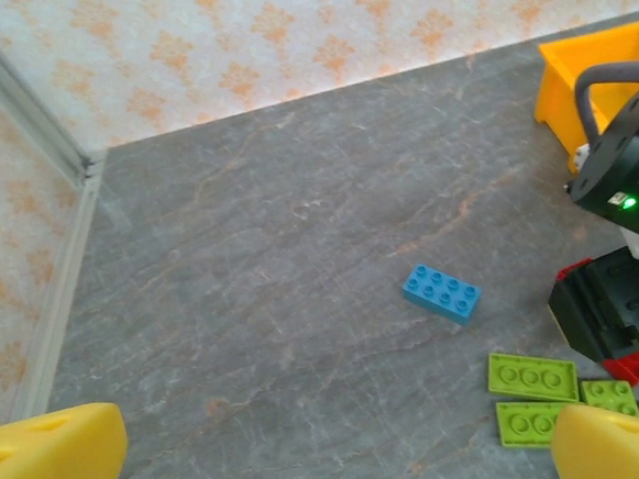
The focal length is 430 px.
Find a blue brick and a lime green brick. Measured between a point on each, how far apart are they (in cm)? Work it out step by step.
Blue brick: at (429, 288), depth ≈ 39.1 cm
Lime green brick: at (531, 378), depth ≈ 34.2 cm
Difference across the image ≈ 9.9 cm
Depth difference = 39.1 - 34.2 = 4.9 cm
Distance = √(difference across the image² + depth difference²) = √(9.9² + 4.9²) = 11.0 cm
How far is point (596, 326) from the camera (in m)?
0.278
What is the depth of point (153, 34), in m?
0.562
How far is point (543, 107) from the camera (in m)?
0.497
